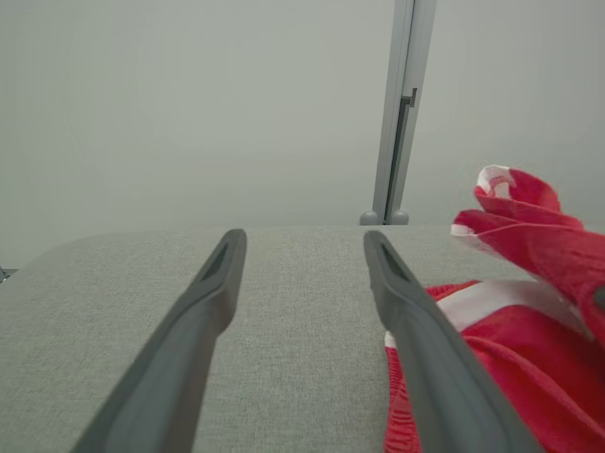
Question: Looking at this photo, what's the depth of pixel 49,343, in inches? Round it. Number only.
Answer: 10

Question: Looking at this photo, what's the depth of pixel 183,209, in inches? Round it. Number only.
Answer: 29

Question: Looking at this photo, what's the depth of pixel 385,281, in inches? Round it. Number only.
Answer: 3

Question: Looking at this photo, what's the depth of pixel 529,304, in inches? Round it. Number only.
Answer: 8

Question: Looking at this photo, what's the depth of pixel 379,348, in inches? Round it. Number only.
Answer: 9

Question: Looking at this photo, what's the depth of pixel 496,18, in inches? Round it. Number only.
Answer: 20

